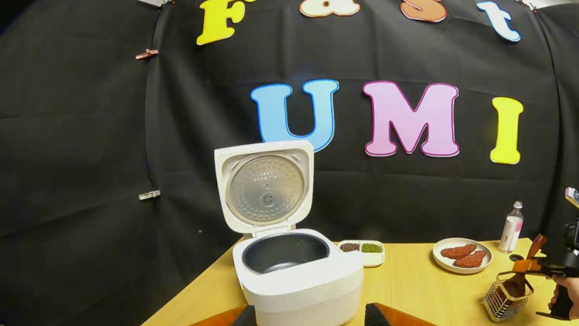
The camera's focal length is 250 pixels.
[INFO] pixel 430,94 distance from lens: 71.5 cm
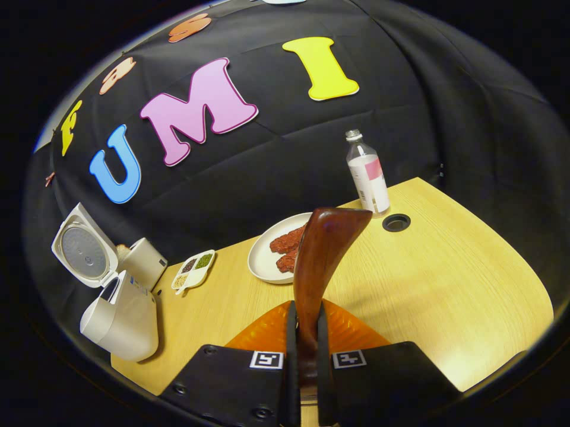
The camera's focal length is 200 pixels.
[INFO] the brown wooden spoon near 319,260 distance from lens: 8.8 cm
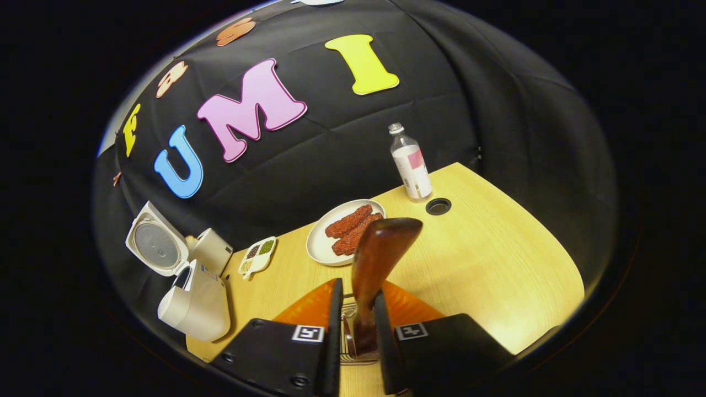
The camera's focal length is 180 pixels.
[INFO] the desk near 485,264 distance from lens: 18.4 cm
